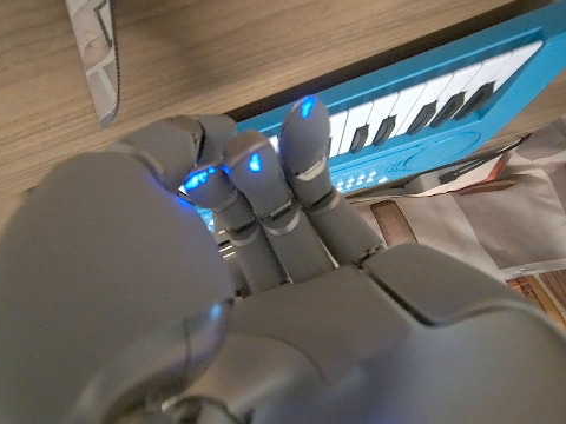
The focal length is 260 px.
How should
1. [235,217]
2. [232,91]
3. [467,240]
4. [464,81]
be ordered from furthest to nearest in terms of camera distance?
[467,240] → [464,81] → [232,91] → [235,217]

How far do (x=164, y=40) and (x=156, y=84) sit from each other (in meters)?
0.029

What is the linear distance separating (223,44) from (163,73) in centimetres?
3.8

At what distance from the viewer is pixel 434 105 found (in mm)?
215

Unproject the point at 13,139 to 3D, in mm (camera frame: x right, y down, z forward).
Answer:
(-176, -44, 146)

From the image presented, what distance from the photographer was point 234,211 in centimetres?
11.6

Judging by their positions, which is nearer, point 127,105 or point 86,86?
point 86,86

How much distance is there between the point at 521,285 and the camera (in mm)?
540

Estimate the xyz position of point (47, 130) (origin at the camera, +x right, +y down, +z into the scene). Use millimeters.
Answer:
(-154, -50, 150)

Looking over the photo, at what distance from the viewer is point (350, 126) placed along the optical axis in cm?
21.0

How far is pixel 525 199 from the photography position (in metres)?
0.632

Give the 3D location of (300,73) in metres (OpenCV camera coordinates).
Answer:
(0.010, -0.086, 0.184)

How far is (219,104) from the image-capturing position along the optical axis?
184 mm

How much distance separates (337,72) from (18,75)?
7.52 inches

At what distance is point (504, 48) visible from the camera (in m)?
0.191

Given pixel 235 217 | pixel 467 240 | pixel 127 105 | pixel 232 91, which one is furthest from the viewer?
pixel 467 240

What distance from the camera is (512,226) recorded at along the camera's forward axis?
1.981 feet

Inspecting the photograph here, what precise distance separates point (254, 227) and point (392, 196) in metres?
0.546

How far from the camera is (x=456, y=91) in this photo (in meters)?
0.208

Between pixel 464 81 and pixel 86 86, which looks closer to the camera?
pixel 86 86

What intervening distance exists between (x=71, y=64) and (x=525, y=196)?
0.790 m

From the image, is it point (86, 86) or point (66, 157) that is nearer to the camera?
point (86, 86)

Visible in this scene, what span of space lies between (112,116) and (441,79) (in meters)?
0.215
